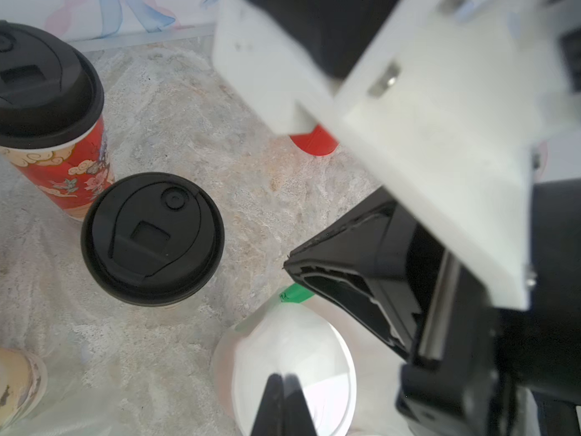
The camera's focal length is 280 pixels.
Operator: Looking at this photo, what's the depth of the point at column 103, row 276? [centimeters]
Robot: 17.1
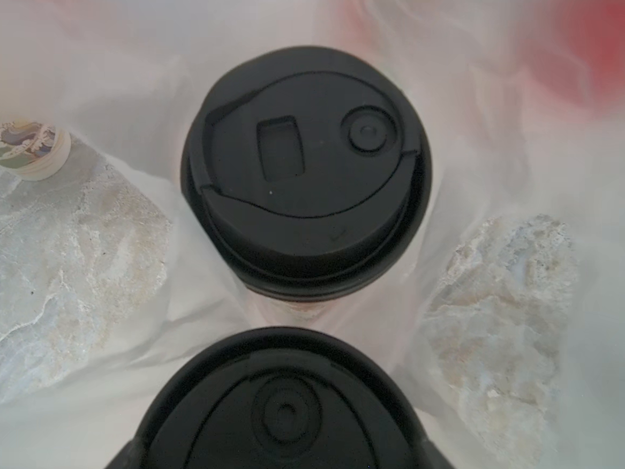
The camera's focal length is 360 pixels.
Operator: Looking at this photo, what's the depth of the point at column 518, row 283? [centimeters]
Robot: 29.5
